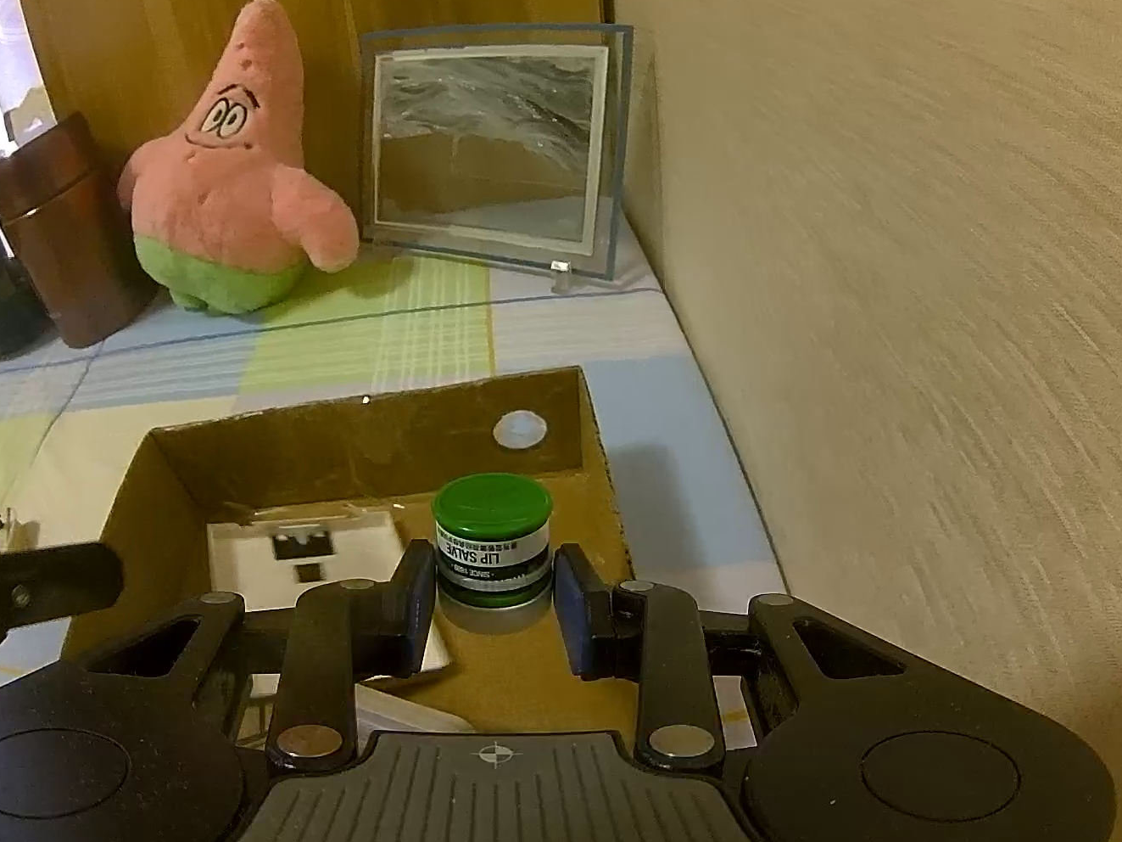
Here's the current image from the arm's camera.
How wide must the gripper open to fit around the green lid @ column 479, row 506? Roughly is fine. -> About 27 millimetres
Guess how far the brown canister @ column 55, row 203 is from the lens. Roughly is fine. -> About 416 millimetres
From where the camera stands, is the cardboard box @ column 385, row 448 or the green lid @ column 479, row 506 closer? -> The green lid
